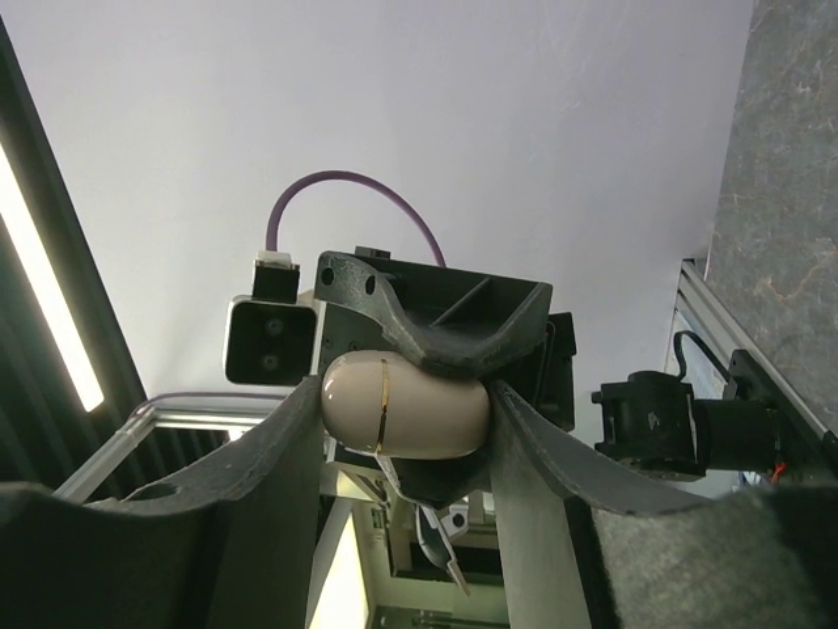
Q1. For alignment with the pale earbud at x=388, y=409, what lateral step should the arm take?
A1. Left 0.5 cm

Q2. I'd like the distance from the camera to the pale earbud at x=388, y=409.
(A) 12.4 cm (B) 26.8 cm (C) 2.7 cm (D) 5.7 cm
A2. A

